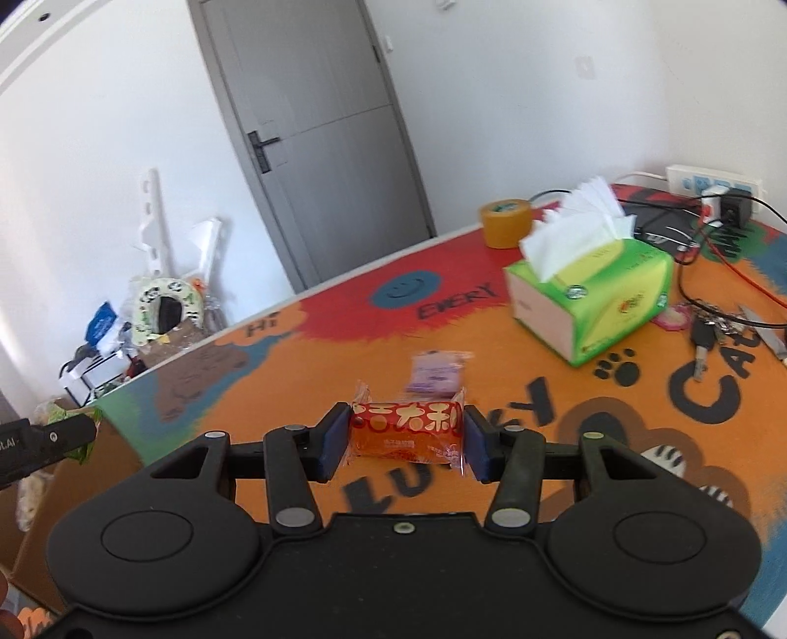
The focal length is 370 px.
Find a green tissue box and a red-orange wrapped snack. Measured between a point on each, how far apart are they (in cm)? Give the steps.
Green tissue box: at (595, 300), depth ≈ 24.5 cm
Red-orange wrapped snack: at (406, 428), depth ≈ 12.6 cm
Offset across the image ≈ 15.0 cm
Depth offset = 24.5 - 12.6 = 11.9 cm
Straight-line distance = sqrt(offset across the image^2 + depth offset^2) = sqrt(15.0^2 + 11.9^2) = 19.1 cm
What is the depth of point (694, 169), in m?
0.430
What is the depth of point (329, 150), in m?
1.706
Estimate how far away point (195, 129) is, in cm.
142.0
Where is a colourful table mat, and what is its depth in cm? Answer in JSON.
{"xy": [517, 374], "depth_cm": 29.1}
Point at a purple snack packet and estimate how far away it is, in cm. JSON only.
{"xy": [438, 376], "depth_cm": 28.1}
